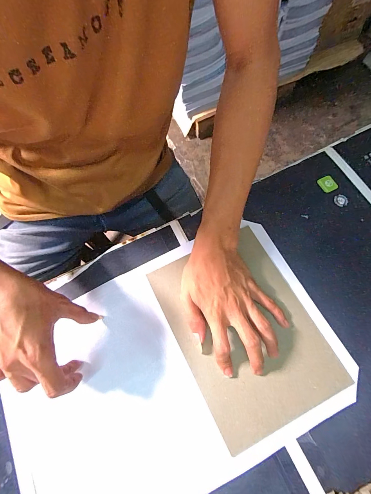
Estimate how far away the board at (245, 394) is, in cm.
32.6
